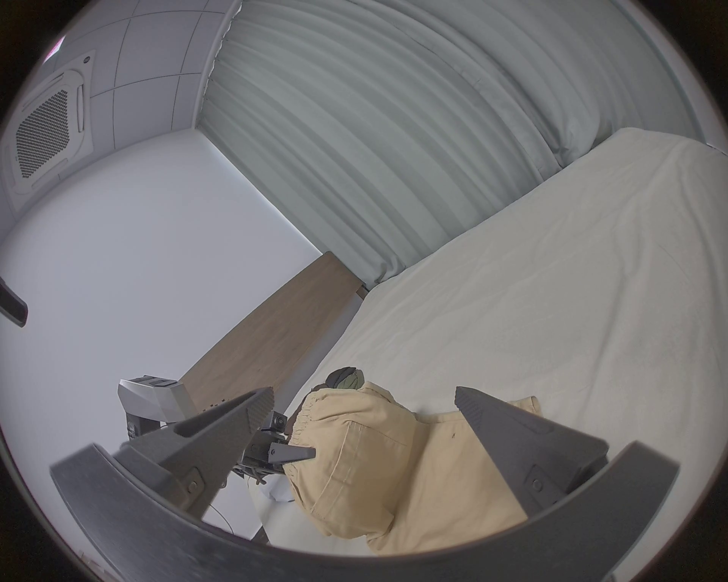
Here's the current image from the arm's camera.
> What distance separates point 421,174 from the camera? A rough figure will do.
942 mm.
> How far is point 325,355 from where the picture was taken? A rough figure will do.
1162 mm.
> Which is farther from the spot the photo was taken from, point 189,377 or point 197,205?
Point 197,205.
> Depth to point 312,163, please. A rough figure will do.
1147 mm.
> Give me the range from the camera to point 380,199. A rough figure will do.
1140 mm.
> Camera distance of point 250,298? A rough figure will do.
1101 mm.
